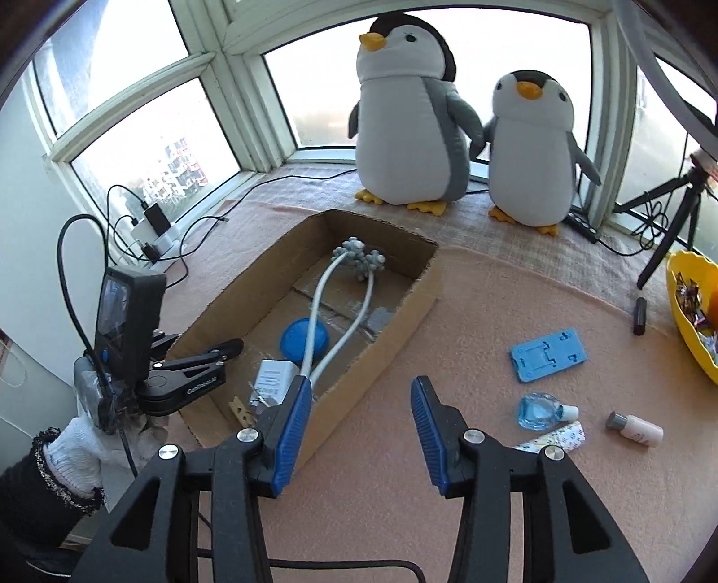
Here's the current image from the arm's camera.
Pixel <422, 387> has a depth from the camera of 4.0 in.
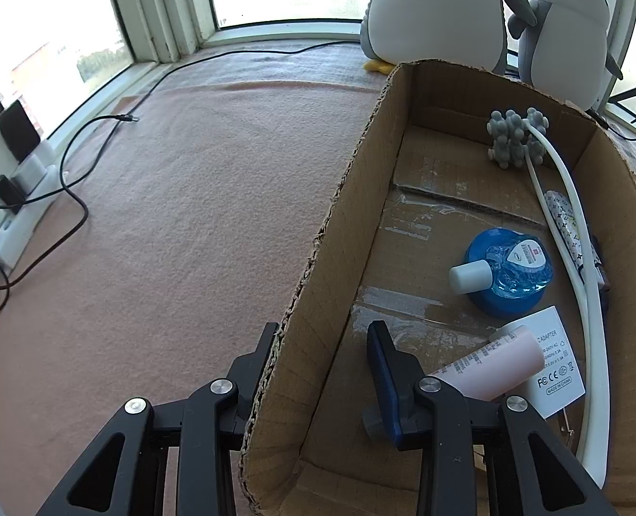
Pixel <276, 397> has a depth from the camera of 2.9 in.
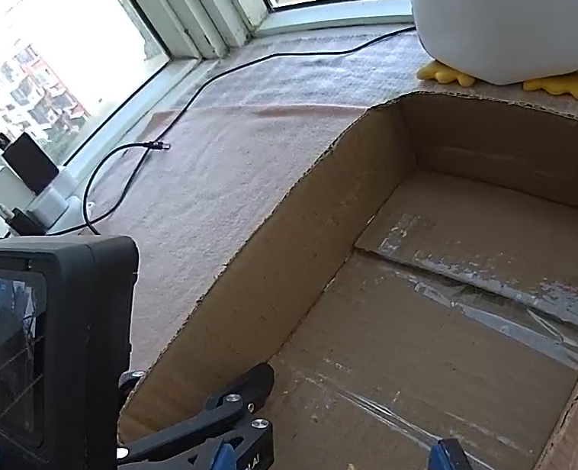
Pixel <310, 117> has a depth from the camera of 16.8 in.
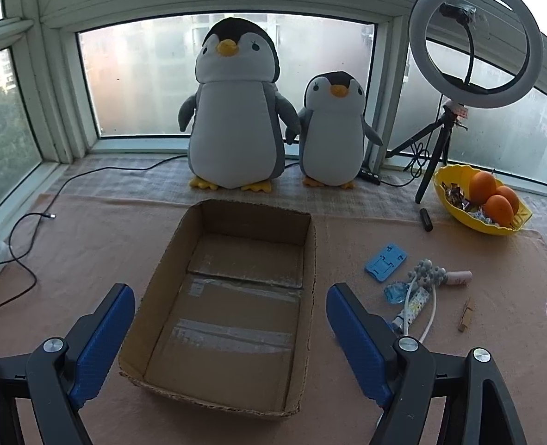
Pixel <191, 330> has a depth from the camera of 12.2 in.
